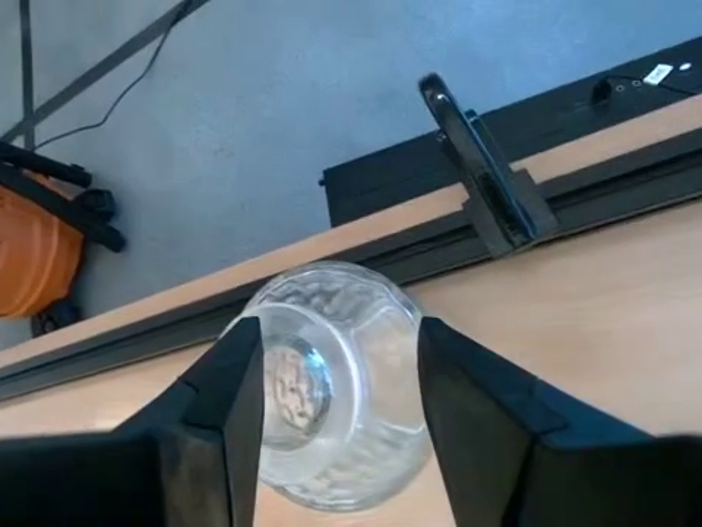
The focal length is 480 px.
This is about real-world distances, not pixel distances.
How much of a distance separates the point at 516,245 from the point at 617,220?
44 millimetres

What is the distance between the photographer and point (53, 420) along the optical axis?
1.003ft

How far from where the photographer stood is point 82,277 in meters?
1.51

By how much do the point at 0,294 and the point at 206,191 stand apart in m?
0.66

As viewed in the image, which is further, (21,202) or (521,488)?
(21,202)

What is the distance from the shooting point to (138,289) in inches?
54.61

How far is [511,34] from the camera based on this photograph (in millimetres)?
1019

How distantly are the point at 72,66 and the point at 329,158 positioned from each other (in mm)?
1252

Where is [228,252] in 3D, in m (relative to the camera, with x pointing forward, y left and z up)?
(1.253, 0.329, 0.029)

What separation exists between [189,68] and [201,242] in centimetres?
57.6

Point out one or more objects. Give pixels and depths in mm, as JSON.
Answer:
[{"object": "black frame rail", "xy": [132, 352], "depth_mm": 267}]

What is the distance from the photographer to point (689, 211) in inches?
7.17

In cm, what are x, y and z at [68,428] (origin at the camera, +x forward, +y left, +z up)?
(29.8, 18.8, -10.9)

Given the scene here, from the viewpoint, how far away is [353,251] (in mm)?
219

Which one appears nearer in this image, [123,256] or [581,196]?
[581,196]

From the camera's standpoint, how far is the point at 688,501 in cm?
3.9

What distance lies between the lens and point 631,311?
0.18m

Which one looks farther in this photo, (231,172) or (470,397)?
(231,172)
